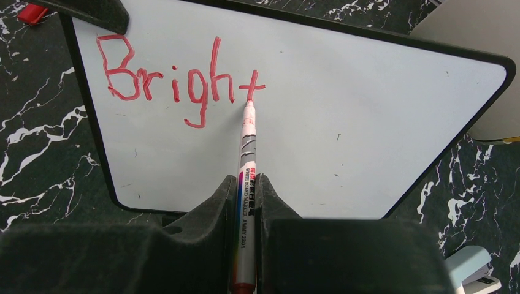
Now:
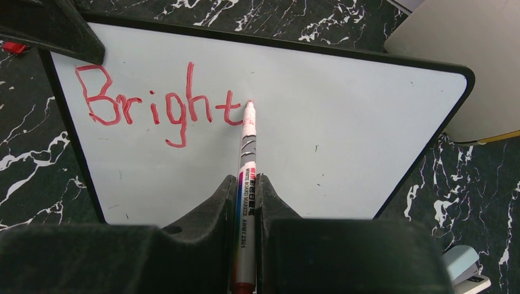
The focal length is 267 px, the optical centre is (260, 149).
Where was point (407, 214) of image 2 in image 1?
[420, 211]
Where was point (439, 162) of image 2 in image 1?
[457, 160]
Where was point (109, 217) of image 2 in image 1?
[121, 196]
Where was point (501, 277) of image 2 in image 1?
[511, 280]
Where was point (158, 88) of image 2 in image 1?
[181, 63]
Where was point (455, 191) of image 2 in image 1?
[470, 190]
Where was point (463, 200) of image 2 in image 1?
[478, 200]
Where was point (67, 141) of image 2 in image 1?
[80, 117]
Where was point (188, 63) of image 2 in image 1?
[215, 38]
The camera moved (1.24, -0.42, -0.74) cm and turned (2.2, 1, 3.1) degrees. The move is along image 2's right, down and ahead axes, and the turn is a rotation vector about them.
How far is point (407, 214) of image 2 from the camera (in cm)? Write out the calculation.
In image 1: (420, 211)
Lens distortion: small
With the camera's turn undone = (420, 211) rotated by (-2.2, -1, -3.1) degrees = (419, 213)
Disparity in x = 419 - 407 = 12 px
Pixels from centre = 419 - 260 = 159 px
Depth = (focal length · move right - pixels from centre · move ahead) / disparity = (267 · 1.24 - 159 · (-0.74)) / 12 = (331.08 - (-117.66)) / 12 = 448.74 / 12 = 37.4 cm
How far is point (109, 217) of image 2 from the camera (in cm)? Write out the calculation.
In image 1: (121, 196)
Lens distortion: small
With the camera's turn undone = (121, 196) rotated by (-2.2, -1, -3.1) degrees = (117, 215)
Disparity in x = 117 - 109 = 8 px, too small to triangulate
Depth by eye ≈ 25.5 cm
